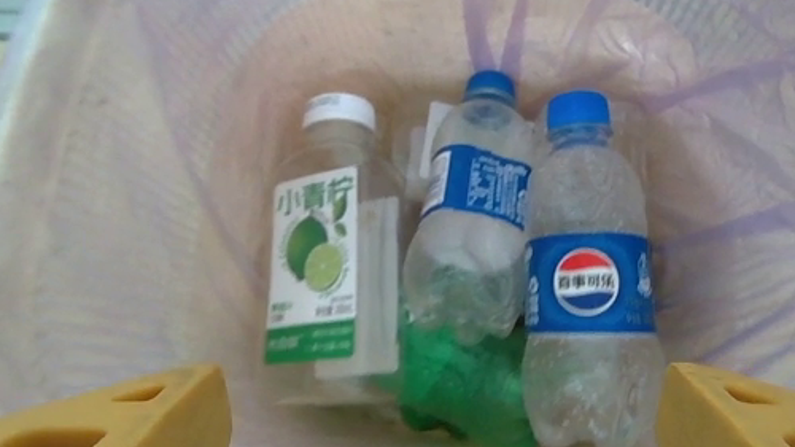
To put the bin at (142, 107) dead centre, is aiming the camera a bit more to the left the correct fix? yes
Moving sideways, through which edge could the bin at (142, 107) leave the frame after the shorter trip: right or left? left
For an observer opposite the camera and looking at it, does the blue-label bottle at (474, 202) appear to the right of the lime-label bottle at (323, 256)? no
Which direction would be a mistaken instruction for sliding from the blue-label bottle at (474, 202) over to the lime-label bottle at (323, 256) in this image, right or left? right
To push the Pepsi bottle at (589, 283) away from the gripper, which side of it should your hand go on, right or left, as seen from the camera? left
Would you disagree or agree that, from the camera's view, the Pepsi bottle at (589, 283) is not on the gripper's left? agree
